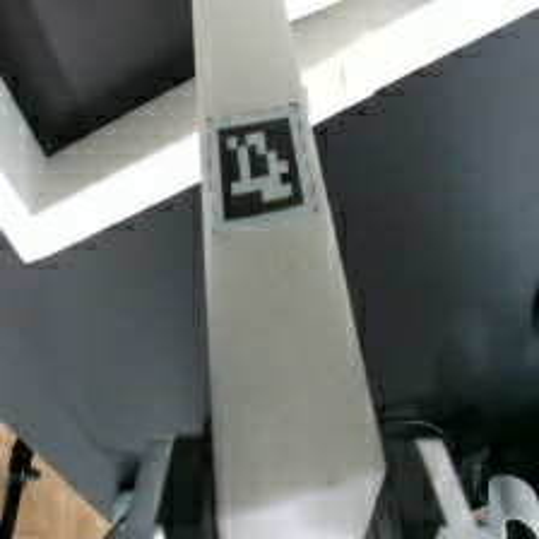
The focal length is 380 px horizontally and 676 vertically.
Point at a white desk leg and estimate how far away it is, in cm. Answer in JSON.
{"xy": [299, 451], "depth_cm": 7.4}
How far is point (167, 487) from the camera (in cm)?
7.6
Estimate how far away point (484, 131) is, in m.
0.266
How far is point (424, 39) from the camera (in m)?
0.195
